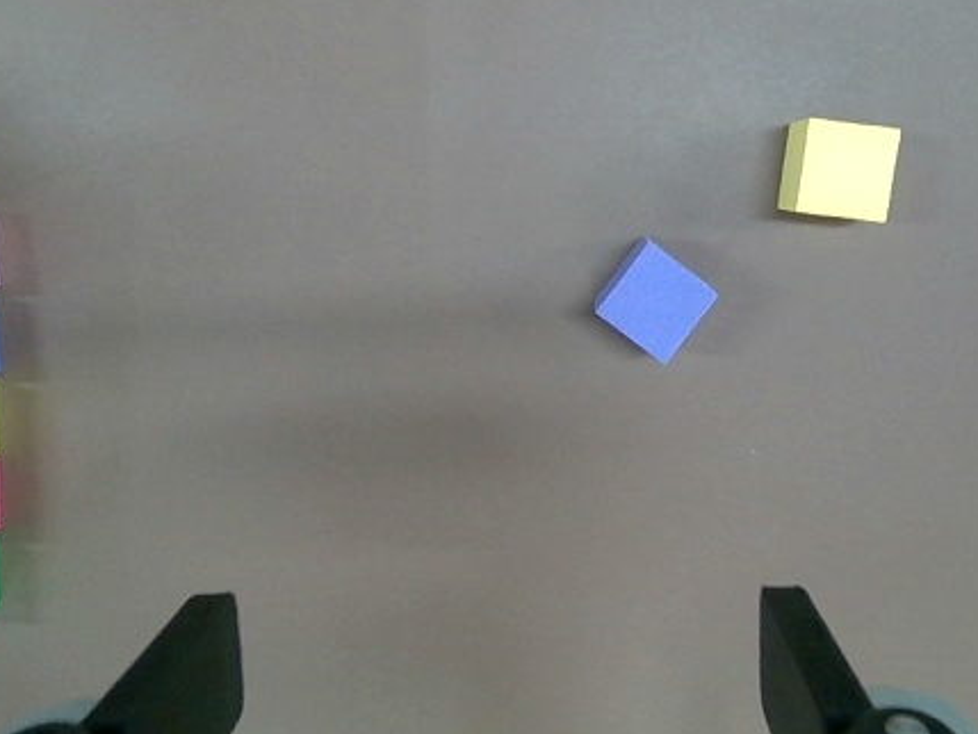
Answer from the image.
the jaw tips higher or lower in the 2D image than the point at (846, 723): higher
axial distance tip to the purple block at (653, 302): 43 cm
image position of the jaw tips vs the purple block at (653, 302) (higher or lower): lower
